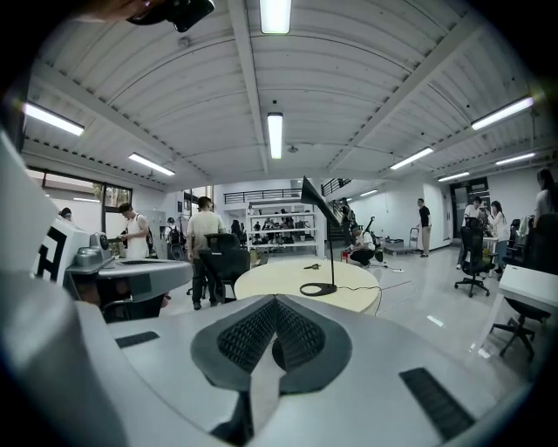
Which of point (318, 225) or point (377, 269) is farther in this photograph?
point (318, 225)

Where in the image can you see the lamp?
(330,245)

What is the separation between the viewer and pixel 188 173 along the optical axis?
3.531 m

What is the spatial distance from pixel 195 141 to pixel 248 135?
1.091 m

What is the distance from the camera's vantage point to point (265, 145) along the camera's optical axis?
240.4 cm

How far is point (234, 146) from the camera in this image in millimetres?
2606

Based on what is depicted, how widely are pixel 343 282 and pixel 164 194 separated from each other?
239.84 inches

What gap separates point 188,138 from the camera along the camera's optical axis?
6.634ft

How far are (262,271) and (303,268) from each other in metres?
0.372

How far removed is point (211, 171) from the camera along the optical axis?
372.3 centimetres

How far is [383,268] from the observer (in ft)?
8.880

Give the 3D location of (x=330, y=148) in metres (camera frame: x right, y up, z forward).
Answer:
(1.372, 1.951, 2.841)

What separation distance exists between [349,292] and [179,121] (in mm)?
3036

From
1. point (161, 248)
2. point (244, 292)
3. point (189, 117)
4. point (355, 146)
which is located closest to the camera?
point (244, 292)

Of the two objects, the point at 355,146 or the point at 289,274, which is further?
the point at 355,146

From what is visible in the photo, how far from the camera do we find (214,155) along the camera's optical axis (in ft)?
9.443

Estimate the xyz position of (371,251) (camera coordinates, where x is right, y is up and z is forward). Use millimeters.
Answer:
(2404, -589, 2846)

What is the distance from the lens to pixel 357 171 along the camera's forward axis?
399.3cm
